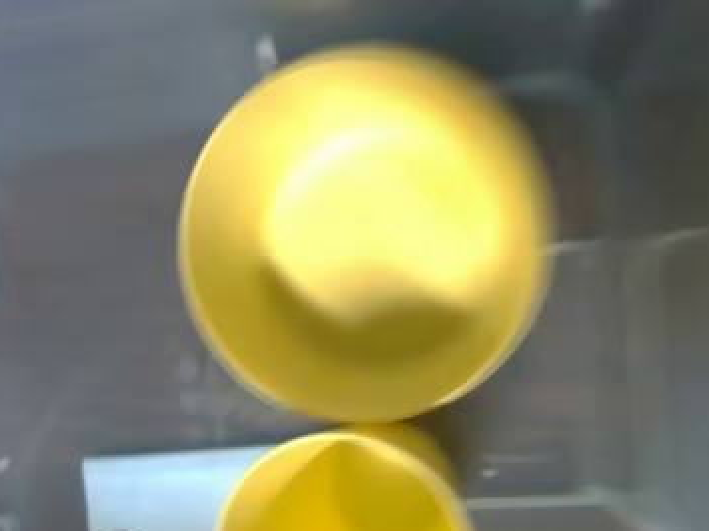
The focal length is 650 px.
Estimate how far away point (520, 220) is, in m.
0.214
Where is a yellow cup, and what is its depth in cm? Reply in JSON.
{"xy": [370, 216], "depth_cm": 25.6}
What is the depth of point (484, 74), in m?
0.268
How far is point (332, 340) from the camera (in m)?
0.256
